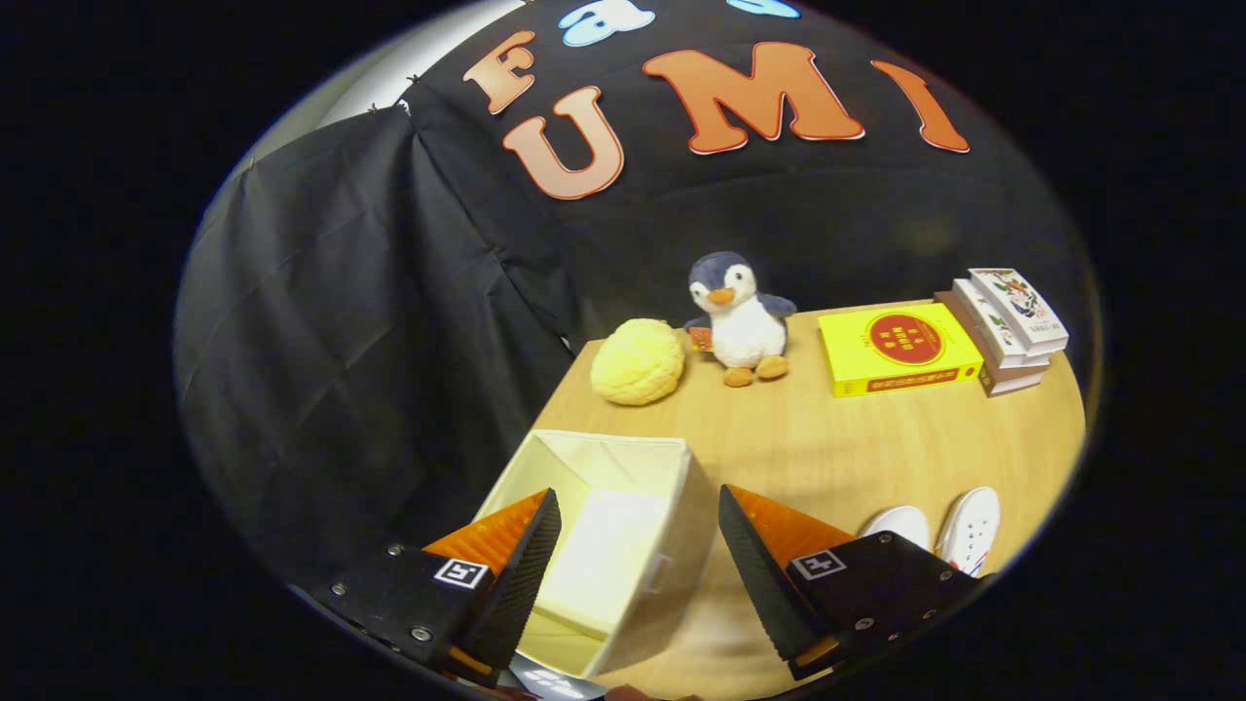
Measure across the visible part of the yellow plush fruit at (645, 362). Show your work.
Real size ≈ 15.3 cm
Edges: (594, 358), (684, 365)
Size in the image = √((684 - 594)² + (365 - 358)²) = 90 px
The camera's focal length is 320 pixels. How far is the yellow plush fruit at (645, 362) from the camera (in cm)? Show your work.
Distance = focal length × real size / size in the image = 320 × 15.3 / 90 = 54.4 cm
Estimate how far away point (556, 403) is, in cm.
71.2
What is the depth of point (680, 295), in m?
0.838
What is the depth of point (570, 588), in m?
0.324
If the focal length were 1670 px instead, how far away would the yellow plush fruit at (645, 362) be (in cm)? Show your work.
Distance = focal length × real size / size in the image = 1670 × 15.3 / 90 = 283.9 cm
